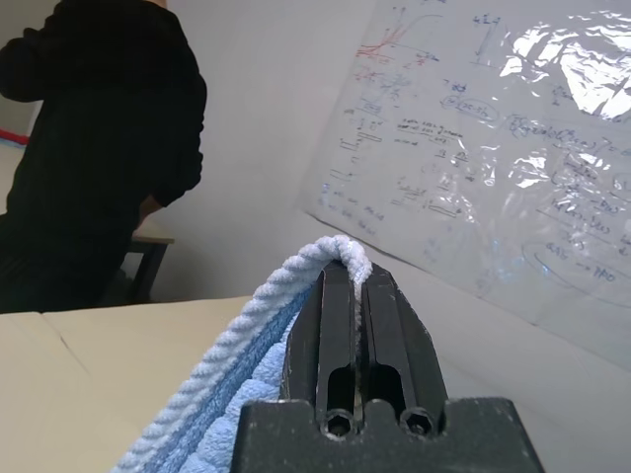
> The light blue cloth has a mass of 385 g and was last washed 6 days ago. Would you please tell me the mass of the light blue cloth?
385 g
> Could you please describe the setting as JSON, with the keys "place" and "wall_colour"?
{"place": "indoor room", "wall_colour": "white"}
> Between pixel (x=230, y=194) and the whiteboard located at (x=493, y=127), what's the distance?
115.6 centimetres.
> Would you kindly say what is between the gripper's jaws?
The edge of a light blue cloth is held between the gripper's jaws.
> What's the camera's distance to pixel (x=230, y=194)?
184.9 centimetres.
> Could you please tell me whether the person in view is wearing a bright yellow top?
No, the person's top is dark.
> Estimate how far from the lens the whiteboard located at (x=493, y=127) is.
123.0 centimetres.
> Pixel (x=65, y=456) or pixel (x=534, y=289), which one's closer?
Pixel (x=65, y=456).
